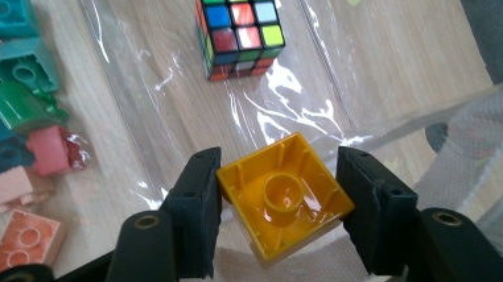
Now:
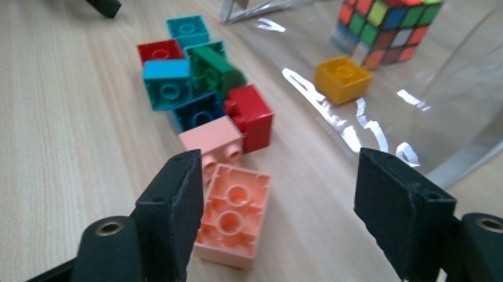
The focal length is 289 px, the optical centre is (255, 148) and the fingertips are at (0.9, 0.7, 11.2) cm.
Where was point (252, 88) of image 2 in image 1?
[54, 134]
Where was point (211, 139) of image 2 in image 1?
[4, 191]
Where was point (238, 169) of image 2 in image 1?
[30, 216]
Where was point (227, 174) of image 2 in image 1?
[21, 218]
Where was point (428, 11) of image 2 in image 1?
[265, 51]
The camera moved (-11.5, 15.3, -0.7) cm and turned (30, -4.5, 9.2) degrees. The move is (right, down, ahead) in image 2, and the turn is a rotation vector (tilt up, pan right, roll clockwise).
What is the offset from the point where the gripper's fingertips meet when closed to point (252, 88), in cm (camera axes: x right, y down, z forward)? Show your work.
In image 1: (54, 134)
Lens distortion: small
Corrected for the turn = (54, 134) rotated by (-30, 4.5, -9.2) degrees = (72, 329)
Shift in y = 329 - 88 = 241 px
Pixels from centre = 329 - 148 = 181 px
Depth = (focal length * move down - pixels from centre * move ahead) / shift = (289 * 15.3 - 181 * (-0.7)) / 241 = (4421.7 - (-126.7)) / 241 = 4548.4 / 241 = 18.9 cm
Right of the camera = (x - centre x) * depth / focal length = (252 - 255) * 18.9 / 289 = -0.2 cm
Down from the camera = (y - centre y) * depth / focal length = (88 - 148) * 18.9 / 289 = -3.9 cm
From the fingertips = (right, down, depth) - fingertips = (-0.2, -3.9, 18.9) - (0.9, 0.7, 11.2) = (-1.1, -4.6, 7.7) cm
Between the fingers? no
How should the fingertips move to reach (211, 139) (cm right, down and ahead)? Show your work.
In image 1: (4, 191)
Lens distortion: small
Corrected for the turn = (4, 191) rotated by (-30, 4.5, -9.2) degrees = (1, 419)
Shift in y = 419 - 139 = 280 px
Pixels from centre = 419 - 148 = 271 px
Depth = (focal length * move down - pixels from centre * move ahead) / shift = (289 * 15.3 - 271 * (-0.7)) / 280 = (4421.7 - (-189.7)) / 280 = 4611.4 / 280 = 16.5 cm
Right of the camera = (x - centre x) * depth / focal length = (211 - 255) * 16.5 / 289 = -2.5 cm
Down from the camera = (y - centre y) * depth / focal length = (139 - 148) * 16.5 / 289 = -0.5 cm
From the fingertips = (right, down, depth) - fingertips = (-2.5, -0.5, 16.5) - (0.9, 0.7, 11.2) = (-3.4, -1.2, 5.3) cm
Between the fingers? no
